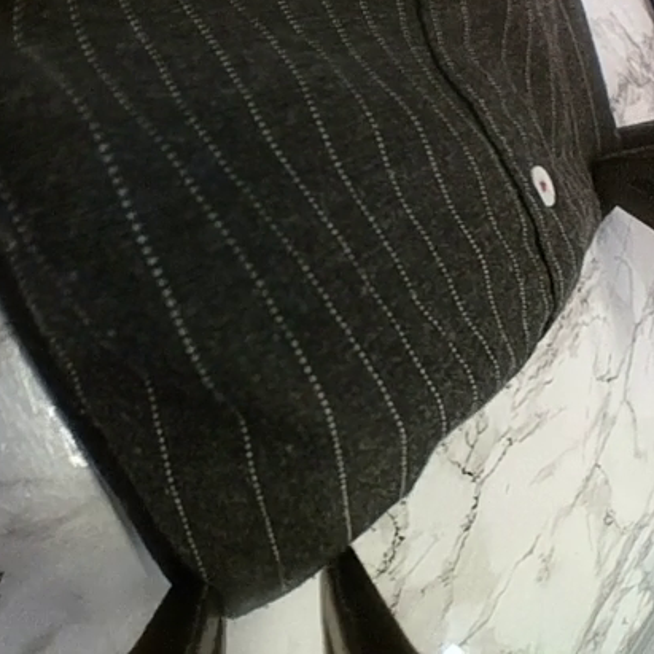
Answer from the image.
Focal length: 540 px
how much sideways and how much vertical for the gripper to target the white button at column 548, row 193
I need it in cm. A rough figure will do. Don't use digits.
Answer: eight centimetres right / five centimetres up
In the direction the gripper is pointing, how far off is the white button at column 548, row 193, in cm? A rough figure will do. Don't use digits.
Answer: eight centimetres
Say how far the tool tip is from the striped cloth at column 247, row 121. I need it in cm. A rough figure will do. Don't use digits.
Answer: nine centimetres
